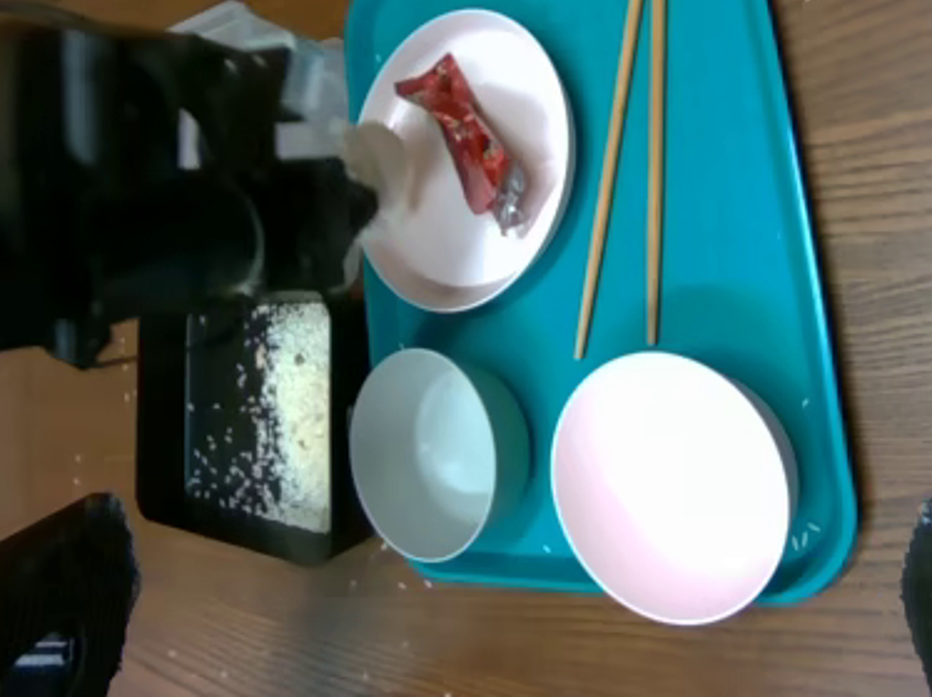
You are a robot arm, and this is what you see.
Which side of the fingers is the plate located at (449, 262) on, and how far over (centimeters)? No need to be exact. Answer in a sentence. The lateral offset of the plate located at (449, 262) from the gripper fingertips is 4 cm left.
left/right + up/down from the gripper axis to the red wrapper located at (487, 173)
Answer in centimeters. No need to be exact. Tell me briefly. Go 2 cm left and 8 cm down.
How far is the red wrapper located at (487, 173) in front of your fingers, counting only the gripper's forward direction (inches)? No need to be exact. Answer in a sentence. The along-axis distance from the fingertips to the red wrapper located at (487, 173) works out to 14 in.
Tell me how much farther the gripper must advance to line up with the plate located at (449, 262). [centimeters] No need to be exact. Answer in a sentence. Looking down the gripper's axis, the fingertips are behind the plate located at (449, 262) by 39 cm.
